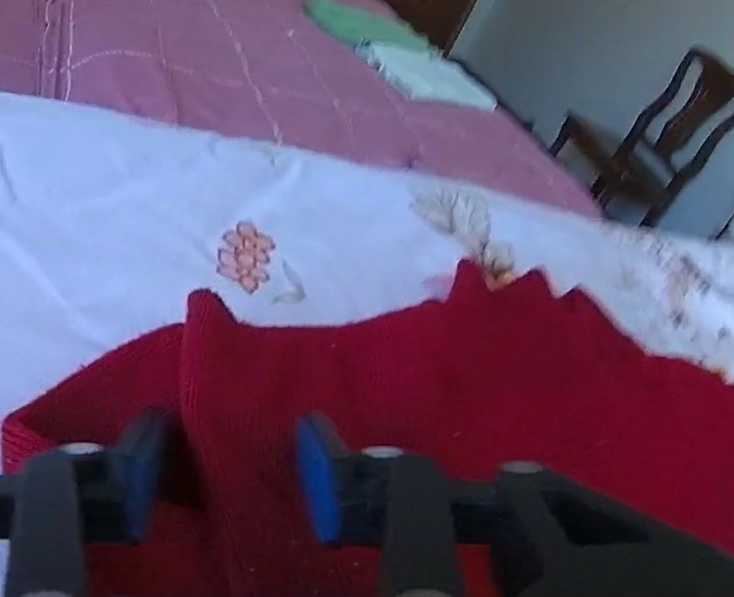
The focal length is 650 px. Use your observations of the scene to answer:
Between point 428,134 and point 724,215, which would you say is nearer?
point 428,134

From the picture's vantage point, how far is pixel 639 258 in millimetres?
410

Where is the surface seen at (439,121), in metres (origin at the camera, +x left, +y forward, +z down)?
(-0.140, 1.141, -0.318)

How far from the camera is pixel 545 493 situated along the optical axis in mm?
94

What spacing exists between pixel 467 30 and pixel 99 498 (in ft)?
11.919

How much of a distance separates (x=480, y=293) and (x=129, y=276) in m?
0.142

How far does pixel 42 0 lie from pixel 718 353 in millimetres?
1123

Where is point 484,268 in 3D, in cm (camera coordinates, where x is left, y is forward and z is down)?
(-5.7, 30.4, -1.4)

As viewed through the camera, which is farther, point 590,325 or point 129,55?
point 129,55

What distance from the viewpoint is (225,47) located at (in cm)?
96.8

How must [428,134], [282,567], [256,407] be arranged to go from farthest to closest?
[428,134] > [256,407] > [282,567]

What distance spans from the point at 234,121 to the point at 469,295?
0.622 m

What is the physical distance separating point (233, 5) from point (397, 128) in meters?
0.445

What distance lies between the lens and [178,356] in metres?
0.160

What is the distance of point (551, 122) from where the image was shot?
2958mm

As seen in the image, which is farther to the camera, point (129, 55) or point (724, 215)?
point (724, 215)

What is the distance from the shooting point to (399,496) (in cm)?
9.3

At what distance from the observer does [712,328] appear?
16.07 inches

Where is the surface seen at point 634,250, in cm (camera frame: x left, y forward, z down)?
(-18.5, 41.5, -3.1)

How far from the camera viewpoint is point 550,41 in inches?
115.07

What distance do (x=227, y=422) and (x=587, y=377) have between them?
16.5 centimetres

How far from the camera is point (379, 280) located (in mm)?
256

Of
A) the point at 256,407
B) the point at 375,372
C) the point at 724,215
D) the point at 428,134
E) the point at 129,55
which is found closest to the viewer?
the point at 256,407
